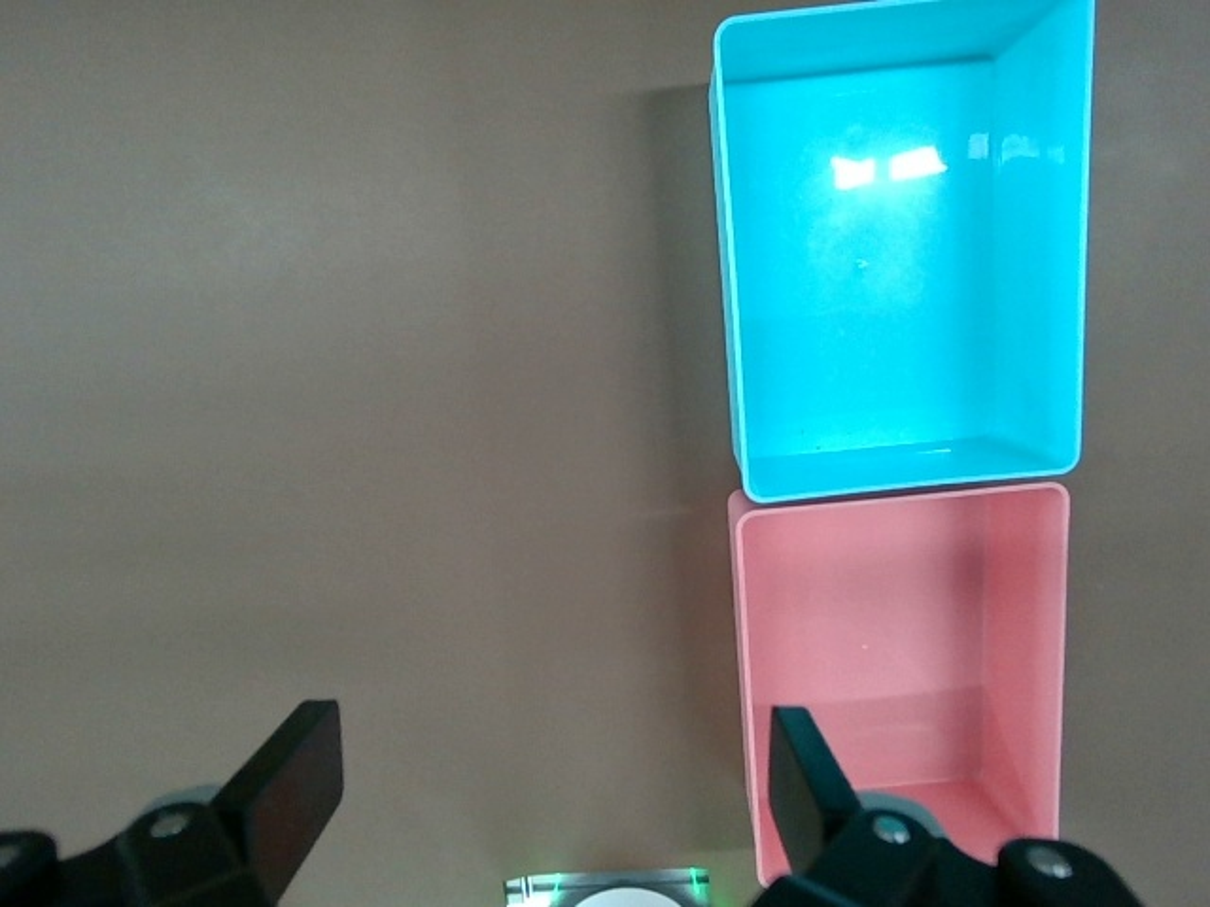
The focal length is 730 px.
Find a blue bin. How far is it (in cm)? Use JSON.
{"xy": [900, 142], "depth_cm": 56.8}
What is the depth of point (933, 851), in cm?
10.1
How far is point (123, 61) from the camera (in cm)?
55.6
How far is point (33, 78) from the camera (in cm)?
55.8
